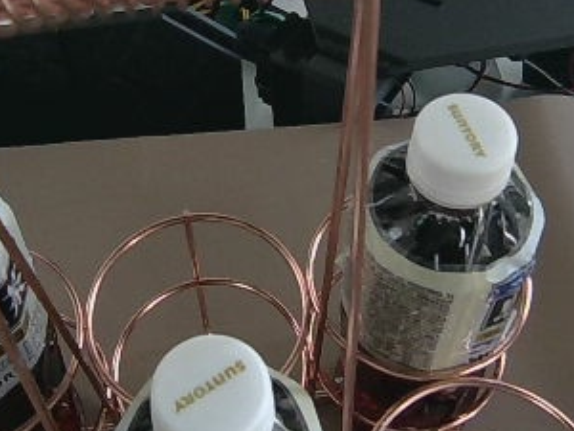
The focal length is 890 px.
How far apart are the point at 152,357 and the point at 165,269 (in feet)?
0.17

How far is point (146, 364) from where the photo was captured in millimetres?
455

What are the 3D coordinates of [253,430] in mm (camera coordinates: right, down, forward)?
(-8, 52, 219)

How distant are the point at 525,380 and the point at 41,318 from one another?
23.9 centimetres

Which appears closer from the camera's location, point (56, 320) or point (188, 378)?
point (188, 378)

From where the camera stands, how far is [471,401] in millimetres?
387

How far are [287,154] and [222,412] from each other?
0.32 metres

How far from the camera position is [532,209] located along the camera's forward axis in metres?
0.29

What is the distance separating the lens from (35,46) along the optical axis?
0.53 meters

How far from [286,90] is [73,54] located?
14.1 cm

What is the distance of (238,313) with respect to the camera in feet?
1.54

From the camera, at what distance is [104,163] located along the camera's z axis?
521 millimetres

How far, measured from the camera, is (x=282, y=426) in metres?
0.25

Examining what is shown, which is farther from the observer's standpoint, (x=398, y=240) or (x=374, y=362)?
(x=374, y=362)

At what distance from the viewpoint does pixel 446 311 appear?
29.1 cm

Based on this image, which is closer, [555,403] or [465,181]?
[465,181]

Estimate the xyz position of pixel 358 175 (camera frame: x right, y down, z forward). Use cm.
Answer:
(1.6, -0.9, 20.0)

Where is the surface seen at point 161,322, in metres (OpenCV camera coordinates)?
(-0.066, 0.056, 0.468)

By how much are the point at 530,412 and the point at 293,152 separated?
0.632 ft

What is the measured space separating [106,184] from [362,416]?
8.45 inches

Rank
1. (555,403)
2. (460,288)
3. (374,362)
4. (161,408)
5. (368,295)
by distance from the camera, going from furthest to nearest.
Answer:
(555,403) → (374,362) → (368,295) → (460,288) → (161,408)

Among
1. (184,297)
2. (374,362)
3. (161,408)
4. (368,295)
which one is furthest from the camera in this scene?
(184,297)

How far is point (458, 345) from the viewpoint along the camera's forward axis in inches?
12.52
